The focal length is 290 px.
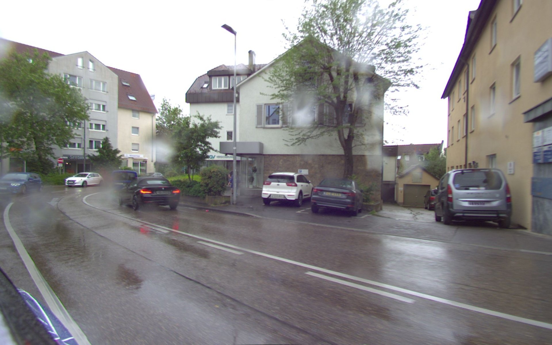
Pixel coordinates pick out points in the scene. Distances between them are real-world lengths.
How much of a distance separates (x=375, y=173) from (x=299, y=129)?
5.08 m

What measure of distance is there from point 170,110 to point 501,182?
55.6 m

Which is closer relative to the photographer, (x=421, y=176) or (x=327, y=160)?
(x=327, y=160)

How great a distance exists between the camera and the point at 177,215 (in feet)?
37.2

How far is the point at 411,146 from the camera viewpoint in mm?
61168

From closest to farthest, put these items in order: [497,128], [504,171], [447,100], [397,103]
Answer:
[504,171], [497,128], [397,103], [447,100]

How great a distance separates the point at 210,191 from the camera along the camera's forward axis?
14.3m

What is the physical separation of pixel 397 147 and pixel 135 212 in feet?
90.8

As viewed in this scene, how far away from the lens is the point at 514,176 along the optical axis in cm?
965

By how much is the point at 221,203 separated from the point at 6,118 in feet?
96.9

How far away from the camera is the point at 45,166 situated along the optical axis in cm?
3192

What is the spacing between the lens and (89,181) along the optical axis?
99.8 feet

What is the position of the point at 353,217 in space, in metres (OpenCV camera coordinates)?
(2.82, 1.56, 9.94)

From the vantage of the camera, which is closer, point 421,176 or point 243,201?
point 243,201

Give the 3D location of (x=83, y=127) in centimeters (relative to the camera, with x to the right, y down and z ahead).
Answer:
(-2559, -580, 3894)

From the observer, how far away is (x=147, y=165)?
4860cm

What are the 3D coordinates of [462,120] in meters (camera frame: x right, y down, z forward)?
(13.07, -3.42, 19.70)

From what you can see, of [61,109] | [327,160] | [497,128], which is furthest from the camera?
[61,109]

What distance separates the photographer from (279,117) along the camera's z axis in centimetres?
1758

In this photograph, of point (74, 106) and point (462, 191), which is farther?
point (74, 106)

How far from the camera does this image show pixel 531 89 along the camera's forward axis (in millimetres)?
8381

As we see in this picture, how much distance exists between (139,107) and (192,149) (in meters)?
37.8

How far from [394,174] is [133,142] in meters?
39.4
